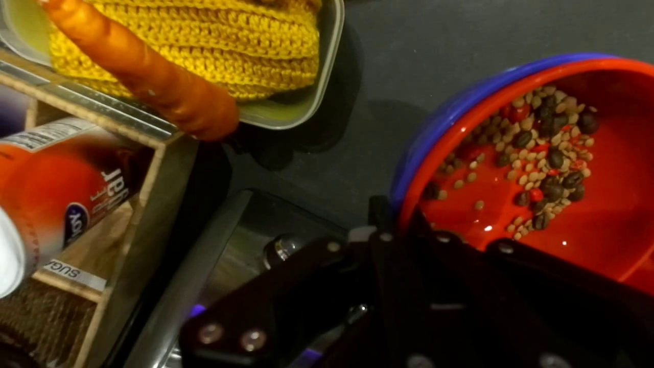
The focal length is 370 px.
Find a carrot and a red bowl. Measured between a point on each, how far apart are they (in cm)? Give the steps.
Carrot: pixel (168, 92), depth ≈ 19.5 cm
Red bowl: pixel (608, 204), depth ≈ 18.5 cm
Offset across the image ≈ 22.9 cm
Depth offset = 19.5 - 18.5 = 1.0 cm
Total distance = √(offset across the image² + depth offset²) = √(22.9² + 1.0²) = 22.9 cm
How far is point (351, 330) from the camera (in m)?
0.09
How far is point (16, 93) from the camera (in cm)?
29.1
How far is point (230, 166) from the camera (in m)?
0.37
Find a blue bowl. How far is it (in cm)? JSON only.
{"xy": [439, 117], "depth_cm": 14.0}
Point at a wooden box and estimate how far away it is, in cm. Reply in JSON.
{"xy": [148, 188], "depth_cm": 27.5}
